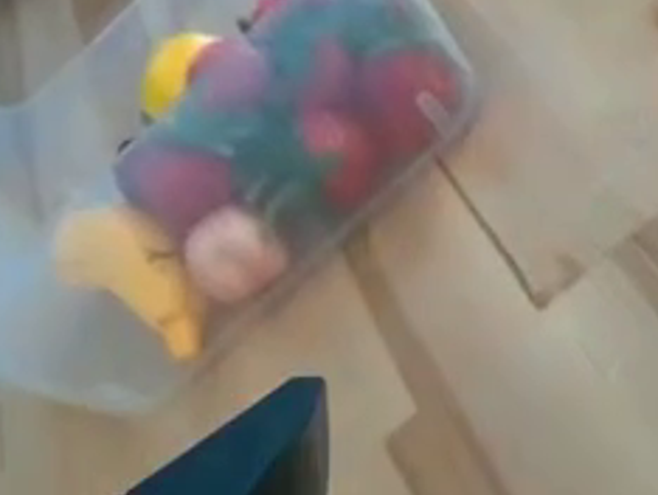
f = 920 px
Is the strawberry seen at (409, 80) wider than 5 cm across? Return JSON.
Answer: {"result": false}
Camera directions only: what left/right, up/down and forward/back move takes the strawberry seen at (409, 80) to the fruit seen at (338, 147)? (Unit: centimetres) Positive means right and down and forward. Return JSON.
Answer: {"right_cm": -2.2, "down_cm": 2.1, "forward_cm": 0.0}
